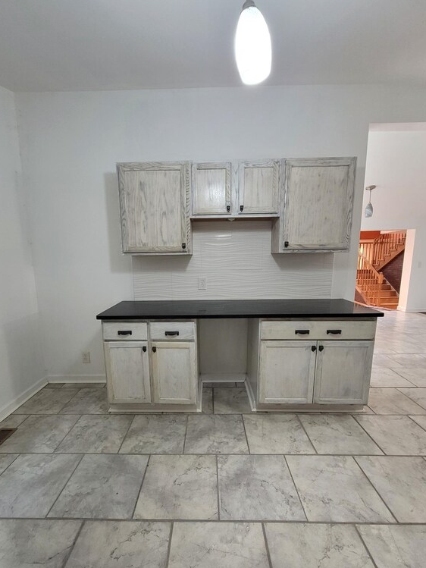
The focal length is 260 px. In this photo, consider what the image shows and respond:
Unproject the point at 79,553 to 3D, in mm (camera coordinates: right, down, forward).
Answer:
(-616, 1247, 1136)

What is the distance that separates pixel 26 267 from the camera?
2.58 metres

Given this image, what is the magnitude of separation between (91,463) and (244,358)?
1658mm

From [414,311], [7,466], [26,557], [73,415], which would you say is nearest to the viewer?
[26,557]

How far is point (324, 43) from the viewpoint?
198 cm

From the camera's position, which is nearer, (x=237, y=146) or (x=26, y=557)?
(x=26, y=557)

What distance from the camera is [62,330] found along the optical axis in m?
2.73

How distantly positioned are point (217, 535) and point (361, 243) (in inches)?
417

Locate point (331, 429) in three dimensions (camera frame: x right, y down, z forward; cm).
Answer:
(93, 115, 203)

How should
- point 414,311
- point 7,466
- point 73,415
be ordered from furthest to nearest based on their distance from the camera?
point 414,311, point 73,415, point 7,466

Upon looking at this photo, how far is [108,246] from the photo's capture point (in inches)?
104

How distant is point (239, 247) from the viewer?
104 inches

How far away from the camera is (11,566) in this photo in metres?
1.08

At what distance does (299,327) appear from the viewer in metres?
2.13

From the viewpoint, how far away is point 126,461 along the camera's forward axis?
5.52 ft

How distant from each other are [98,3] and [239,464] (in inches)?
115

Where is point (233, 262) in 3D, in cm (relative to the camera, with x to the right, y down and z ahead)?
(20, -20, 264)

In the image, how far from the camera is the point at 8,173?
2.43m

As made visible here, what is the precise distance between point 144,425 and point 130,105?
283cm

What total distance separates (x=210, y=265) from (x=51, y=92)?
84.9 inches

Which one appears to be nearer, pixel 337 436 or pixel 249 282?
pixel 337 436

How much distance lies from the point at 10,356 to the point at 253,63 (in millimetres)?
2820

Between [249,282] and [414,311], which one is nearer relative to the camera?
[249,282]
